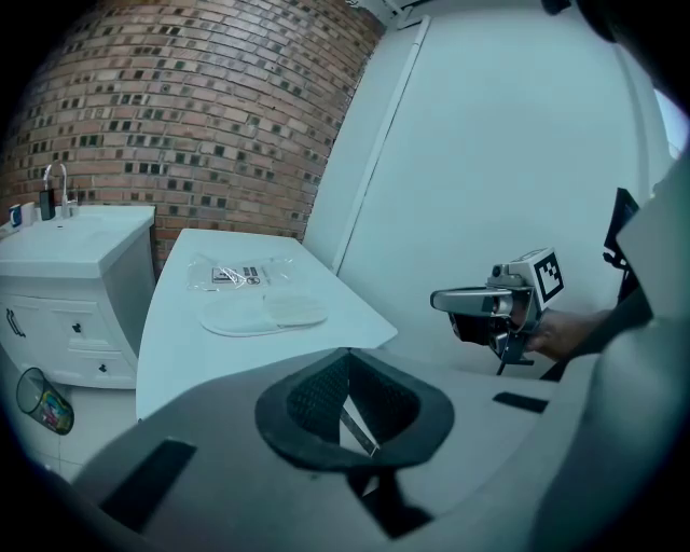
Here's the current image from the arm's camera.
### Can you tell how far point (425, 308) is from the camera?
48.3 cm.

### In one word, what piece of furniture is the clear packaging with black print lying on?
Table

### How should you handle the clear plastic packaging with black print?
Pinch it gently by an edge

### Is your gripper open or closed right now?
It's open

